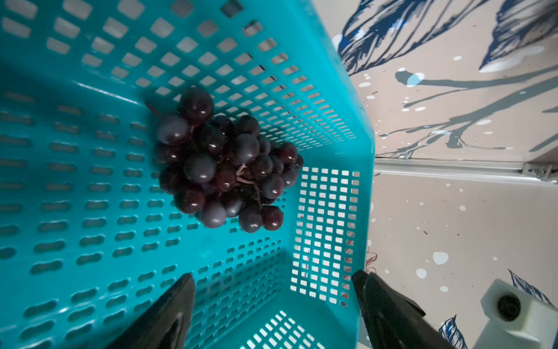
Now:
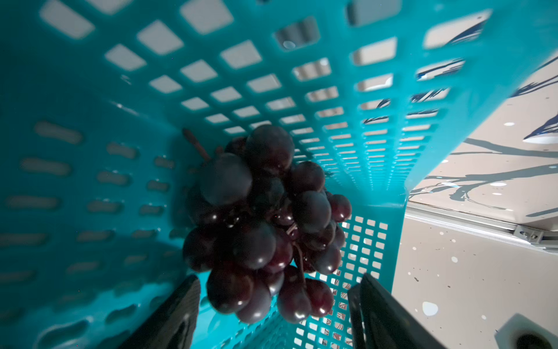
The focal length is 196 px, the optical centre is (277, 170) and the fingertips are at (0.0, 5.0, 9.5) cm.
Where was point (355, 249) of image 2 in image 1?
[334, 198]
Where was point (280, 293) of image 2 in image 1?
[239, 213]
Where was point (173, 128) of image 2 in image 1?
[141, 104]
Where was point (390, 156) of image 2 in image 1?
[308, 104]
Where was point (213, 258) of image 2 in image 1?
[178, 184]
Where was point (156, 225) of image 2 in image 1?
[140, 167]
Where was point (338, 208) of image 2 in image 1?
[285, 152]
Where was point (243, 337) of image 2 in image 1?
[235, 264]
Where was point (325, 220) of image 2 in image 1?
[253, 152]
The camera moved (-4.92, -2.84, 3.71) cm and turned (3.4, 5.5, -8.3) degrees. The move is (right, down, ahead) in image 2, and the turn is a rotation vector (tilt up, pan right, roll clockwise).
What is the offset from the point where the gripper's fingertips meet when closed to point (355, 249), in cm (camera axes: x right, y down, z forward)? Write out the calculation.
Match in image 1: (334, 198)
Lens distortion: small
Without the rotation = (334, 198) rotated by (-3.4, -5.5, 8.3) degrees = (309, 216)
Shift in x = 309 - 355 = -46 px
Pixels from centre = 309 - 277 = 32 px
Depth = (focal length * move right - pixels from centre * move ahead) / shift = (196 * (-4.92) - 32 * 3.71) / (-46) = (-964.32 - 118.72) / (-46) = -1083.04 / (-46) = 23.5 cm
Right of the camera ≈ 9.3 cm
Down from the camera ≈ 8.9 cm
Offset = (right, down, depth) - fingertips = (9.3, 8.9, 23.5) - (0.0, 5.0, 9.5) = (9.3, 3.9, 14.0) cm
Between the fingers? no
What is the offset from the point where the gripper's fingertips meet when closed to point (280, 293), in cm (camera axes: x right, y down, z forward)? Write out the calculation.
Match in image 1: (239, 213)
Lens distortion: small
Without the rotation = (239, 213) rotated by (-3.4, -5.5, 8.3) degrees = (211, 219)
Shift in y = 219 - 293 = -74 px
Pixels from centre = 219 - 170 = 49 px
Depth = (focal length * move down - pixels from centre * move ahead) / shift = (196 * (-2.84) - 49 * 3.71) / (-74) = (-556.64 - 181.79) / (-74) = -738.43 / (-74) = 10.0 cm
Right of the camera ≈ 0.1 cm
Down from the camera ≈ 5.9 cm
Offset = (right, down, depth) - fingertips = (0.1, 5.9, 10.0) - (0.0, 5.0, 9.5) = (0.1, 0.9, 0.5) cm
Between the fingers? yes
